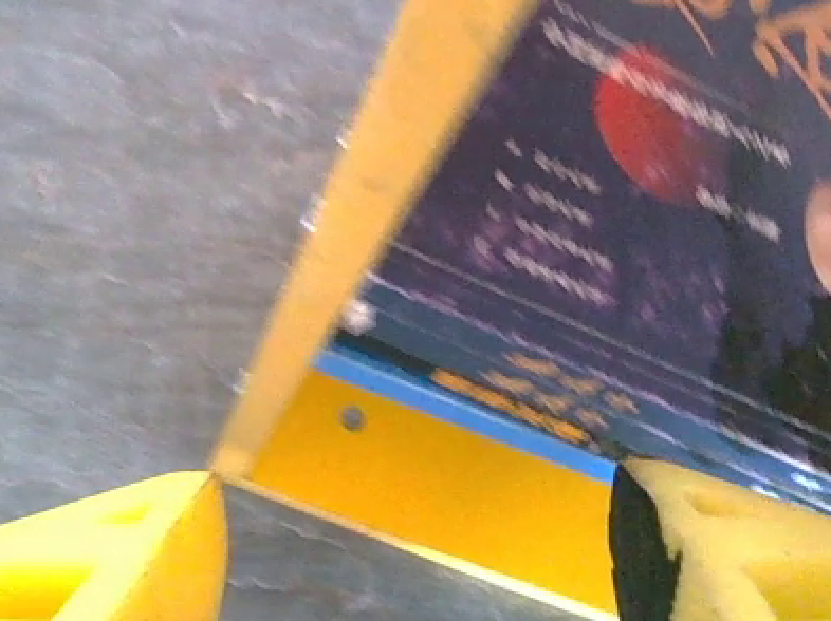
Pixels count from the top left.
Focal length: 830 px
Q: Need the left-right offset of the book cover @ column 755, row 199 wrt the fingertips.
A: right by 7.7cm
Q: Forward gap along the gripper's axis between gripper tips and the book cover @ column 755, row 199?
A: 10.3cm
